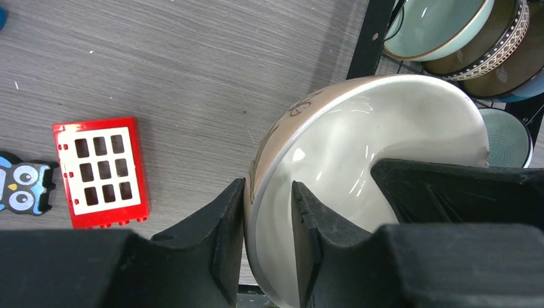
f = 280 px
Q1. Is the light teal bowl at 435,27 to your left, gripper-wise? True or false?
A1. False.

Q2. Question for the scene: gripper goes 100 millimetres ahead in its facing direction — is the light teal bowl at 435,27 still beyond it? True or false?
A2. True.

